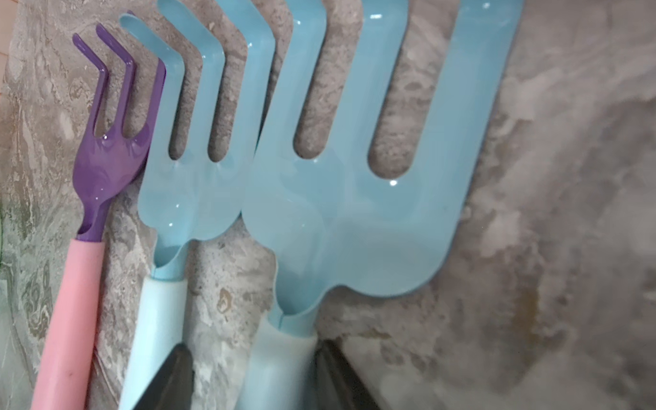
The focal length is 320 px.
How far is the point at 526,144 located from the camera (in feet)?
0.290

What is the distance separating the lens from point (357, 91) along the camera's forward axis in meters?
0.102

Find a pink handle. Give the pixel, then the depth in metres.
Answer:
(68, 350), 0.143 metres

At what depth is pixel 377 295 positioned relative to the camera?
0.309ft

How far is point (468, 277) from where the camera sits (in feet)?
0.299

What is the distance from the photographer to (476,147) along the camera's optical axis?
0.090 metres

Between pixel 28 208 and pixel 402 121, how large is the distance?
290 millimetres

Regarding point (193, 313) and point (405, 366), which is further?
point (193, 313)

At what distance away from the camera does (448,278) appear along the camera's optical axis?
93 millimetres

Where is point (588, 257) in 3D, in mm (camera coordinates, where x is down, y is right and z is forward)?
(10, 53, 83)

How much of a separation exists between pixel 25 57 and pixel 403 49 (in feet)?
1.194

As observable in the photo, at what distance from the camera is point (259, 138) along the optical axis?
11.7 centimetres

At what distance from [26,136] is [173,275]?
255 millimetres

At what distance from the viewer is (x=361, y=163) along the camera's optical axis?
0.326ft

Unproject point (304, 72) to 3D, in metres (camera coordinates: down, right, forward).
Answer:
(-0.044, -0.009, 0.111)

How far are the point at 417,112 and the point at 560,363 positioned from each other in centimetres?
6.2

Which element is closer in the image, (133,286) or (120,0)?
(133,286)

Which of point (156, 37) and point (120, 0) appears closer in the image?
point (156, 37)
